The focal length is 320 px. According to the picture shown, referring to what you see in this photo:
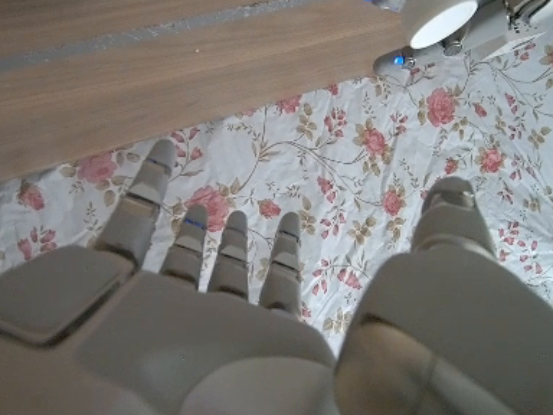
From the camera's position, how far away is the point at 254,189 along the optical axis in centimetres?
60.7

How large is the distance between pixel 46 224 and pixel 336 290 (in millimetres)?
520

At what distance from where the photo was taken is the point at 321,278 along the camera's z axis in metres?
0.624

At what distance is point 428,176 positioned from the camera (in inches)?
28.87

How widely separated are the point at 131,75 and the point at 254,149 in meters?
0.283

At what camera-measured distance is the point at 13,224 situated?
0.474 meters

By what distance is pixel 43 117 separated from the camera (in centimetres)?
36.3

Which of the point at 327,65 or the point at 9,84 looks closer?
the point at 9,84

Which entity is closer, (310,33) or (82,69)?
(82,69)

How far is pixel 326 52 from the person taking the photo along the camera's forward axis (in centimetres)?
51.7

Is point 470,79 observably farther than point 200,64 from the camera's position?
Yes

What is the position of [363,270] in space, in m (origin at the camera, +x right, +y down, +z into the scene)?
(0.176, 0.119, 0.658)

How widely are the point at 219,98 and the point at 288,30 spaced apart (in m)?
0.152

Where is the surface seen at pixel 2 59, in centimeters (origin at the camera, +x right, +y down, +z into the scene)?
(-23.5, -11.7, 26.7)

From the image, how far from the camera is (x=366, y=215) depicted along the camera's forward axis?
2.212ft

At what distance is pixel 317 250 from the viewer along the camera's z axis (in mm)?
630

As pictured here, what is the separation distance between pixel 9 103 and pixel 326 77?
0.489m
